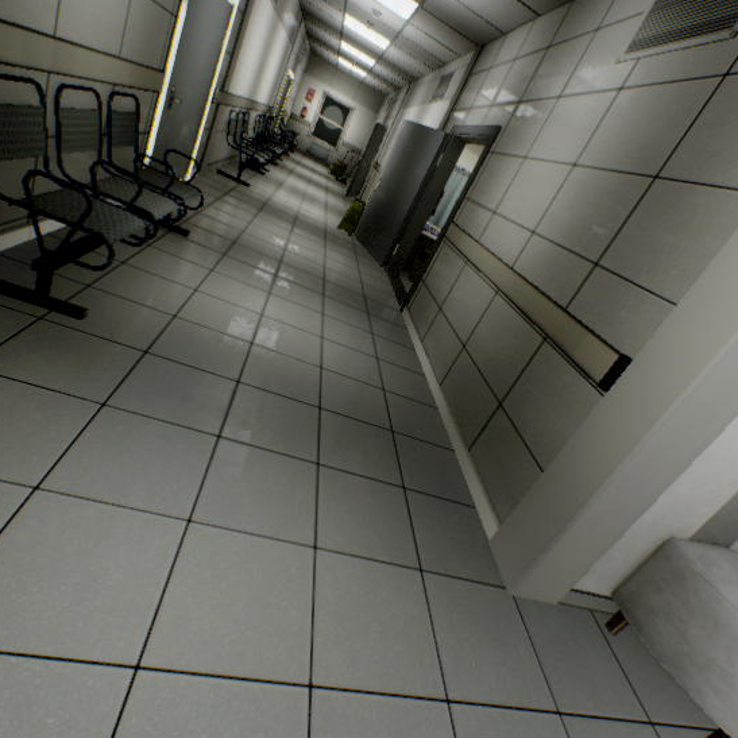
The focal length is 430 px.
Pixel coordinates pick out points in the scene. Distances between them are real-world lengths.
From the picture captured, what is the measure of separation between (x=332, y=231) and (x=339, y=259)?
162 cm

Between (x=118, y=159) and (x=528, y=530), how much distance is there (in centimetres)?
413

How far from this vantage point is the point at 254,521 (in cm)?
180

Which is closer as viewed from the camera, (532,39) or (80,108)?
(80,108)

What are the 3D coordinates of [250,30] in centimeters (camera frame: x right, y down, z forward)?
(-169, -485, 610)

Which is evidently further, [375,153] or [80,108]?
[375,153]

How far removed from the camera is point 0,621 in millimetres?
1214

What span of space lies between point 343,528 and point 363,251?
570 cm

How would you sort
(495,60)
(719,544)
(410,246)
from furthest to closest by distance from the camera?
(410,246) → (495,60) → (719,544)

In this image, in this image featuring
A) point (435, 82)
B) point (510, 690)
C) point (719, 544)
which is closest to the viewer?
point (510, 690)

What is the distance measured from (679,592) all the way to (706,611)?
110 millimetres

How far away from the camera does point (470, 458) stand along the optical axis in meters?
2.76

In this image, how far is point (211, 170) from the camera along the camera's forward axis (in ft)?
23.0

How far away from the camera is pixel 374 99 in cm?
1627

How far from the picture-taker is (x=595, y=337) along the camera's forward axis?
2.02 meters

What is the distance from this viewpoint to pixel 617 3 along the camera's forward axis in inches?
115

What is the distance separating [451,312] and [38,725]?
3.39 metres

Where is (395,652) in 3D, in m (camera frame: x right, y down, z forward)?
(0.10, 1.02, 1.59)

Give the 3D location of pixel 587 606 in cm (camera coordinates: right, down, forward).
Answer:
(112, 121, 219)

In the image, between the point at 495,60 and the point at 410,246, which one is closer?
the point at 495,60

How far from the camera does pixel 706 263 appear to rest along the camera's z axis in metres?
1.65

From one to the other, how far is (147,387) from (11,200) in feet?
3.63

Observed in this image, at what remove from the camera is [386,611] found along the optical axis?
171 centimetres
